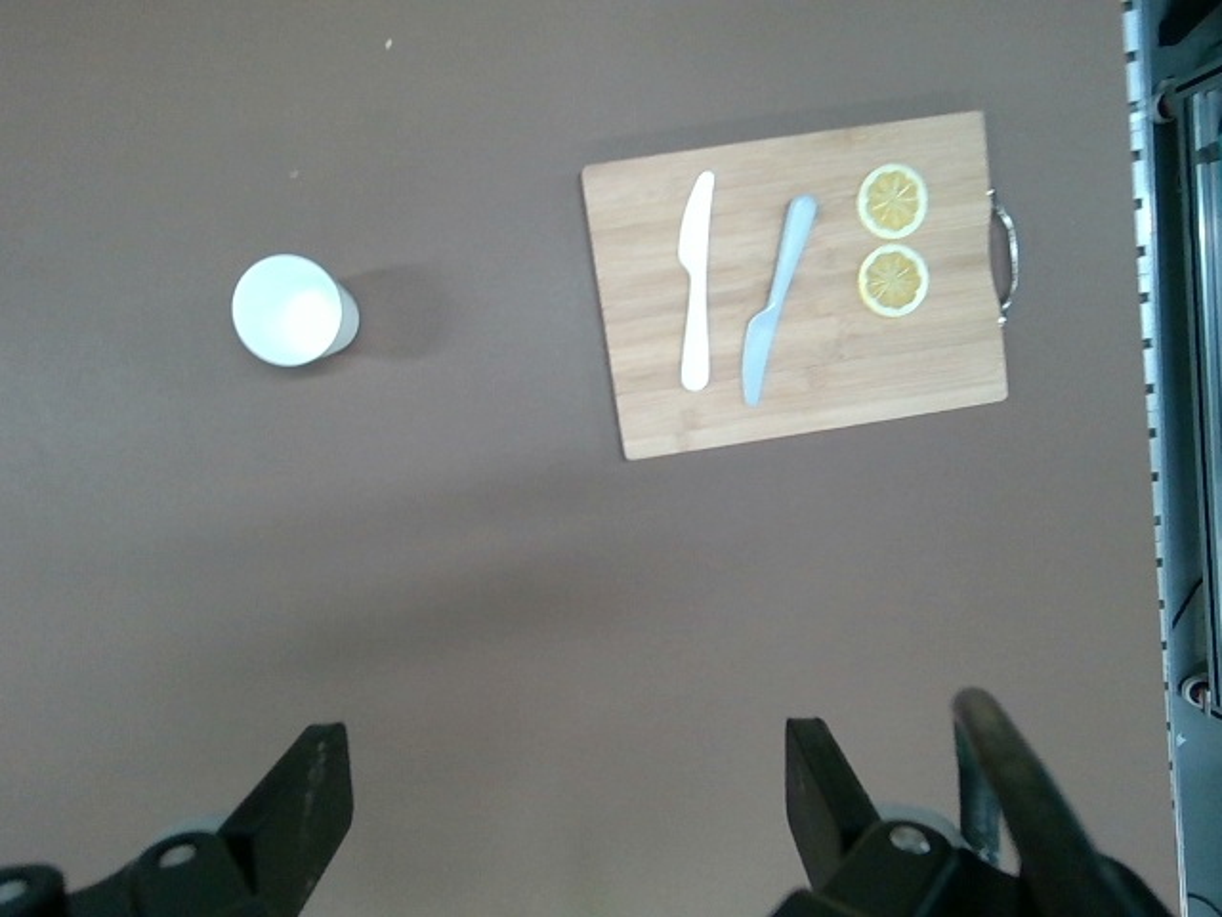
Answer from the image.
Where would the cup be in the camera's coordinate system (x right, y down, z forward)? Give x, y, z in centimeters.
-22.8, -10.3, 52.2
